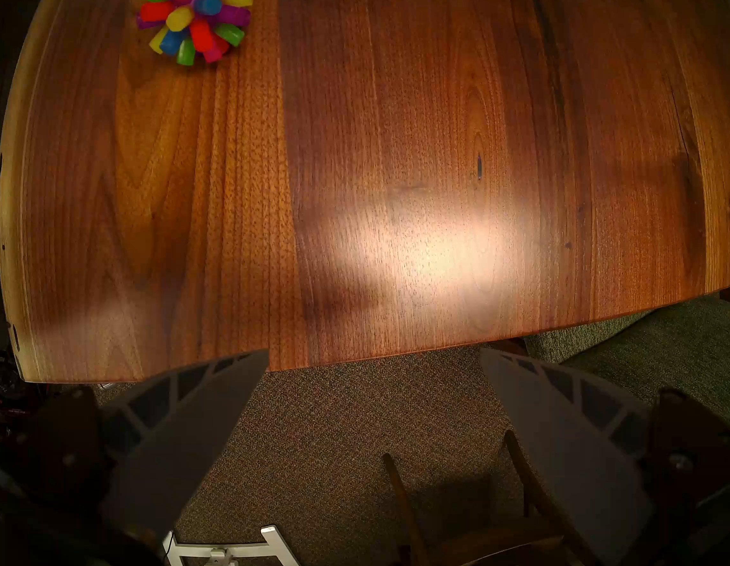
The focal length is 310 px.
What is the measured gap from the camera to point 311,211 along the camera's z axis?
0.22m

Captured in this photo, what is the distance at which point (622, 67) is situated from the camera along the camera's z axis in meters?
0.22

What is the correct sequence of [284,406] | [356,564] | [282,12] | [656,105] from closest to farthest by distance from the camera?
[282,12] → [656,105] → [284,406] → [356,564]

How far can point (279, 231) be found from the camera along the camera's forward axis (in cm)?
21.5

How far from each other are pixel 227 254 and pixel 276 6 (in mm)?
187

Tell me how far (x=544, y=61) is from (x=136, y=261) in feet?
1.16

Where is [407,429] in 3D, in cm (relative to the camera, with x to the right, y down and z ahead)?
(14.5, 51.2, 106.6)

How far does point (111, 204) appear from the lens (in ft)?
0.66

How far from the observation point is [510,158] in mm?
224

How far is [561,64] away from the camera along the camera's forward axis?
0.22 metres

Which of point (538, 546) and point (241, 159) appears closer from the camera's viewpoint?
point (241, 159)

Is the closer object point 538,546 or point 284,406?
point 538,546

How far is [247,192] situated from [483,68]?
0.20 meters

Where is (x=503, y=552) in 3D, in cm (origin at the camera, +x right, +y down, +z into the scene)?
(35.2, 70.0, 68.1)

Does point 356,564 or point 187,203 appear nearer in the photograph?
point 187,203

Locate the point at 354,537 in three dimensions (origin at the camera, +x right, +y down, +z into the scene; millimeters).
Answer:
(-45, 982, 1101)

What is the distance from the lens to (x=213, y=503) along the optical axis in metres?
1.03

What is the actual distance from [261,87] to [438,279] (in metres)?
0.19

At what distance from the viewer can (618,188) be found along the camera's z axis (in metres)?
0.24

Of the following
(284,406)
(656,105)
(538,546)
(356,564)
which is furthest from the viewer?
(356,564)

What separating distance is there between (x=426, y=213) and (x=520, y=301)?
104 mm

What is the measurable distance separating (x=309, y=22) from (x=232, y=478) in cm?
127.9

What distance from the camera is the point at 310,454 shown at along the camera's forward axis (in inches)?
41.02
